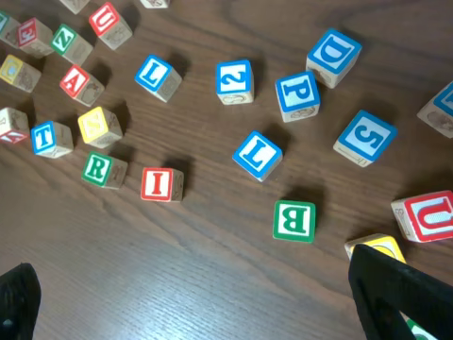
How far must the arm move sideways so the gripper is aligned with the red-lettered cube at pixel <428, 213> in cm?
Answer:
16.8 centimetres right
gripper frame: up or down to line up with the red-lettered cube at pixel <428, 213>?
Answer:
Down
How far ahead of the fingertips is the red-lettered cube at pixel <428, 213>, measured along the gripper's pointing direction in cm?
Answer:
Roughly 10.7 centimetres
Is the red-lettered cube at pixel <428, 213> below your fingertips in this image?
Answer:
No
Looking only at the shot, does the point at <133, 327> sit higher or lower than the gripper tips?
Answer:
Lower
